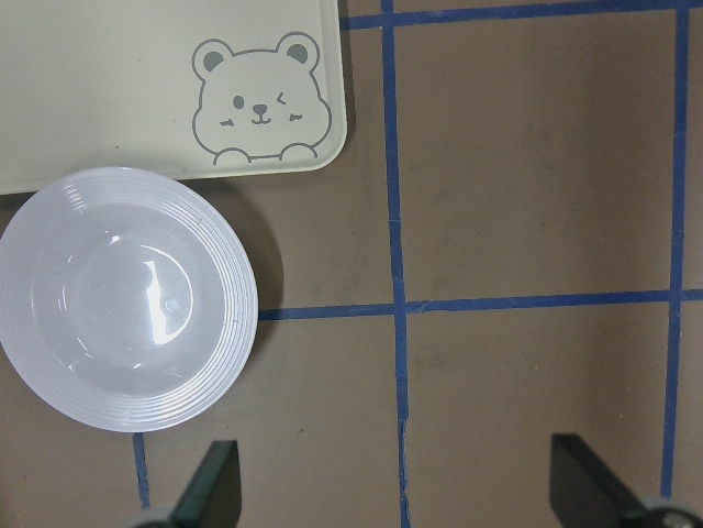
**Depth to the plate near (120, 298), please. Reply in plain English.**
Close to 44.7 cm.

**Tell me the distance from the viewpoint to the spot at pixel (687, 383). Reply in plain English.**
It's about 44.9 cm away.

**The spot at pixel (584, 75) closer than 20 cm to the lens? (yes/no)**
no

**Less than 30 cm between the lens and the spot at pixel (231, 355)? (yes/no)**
no

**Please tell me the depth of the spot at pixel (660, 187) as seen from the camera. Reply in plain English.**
Depth: 42.3 cm.

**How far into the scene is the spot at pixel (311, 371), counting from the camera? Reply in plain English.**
About 45.8 cm from the camera.

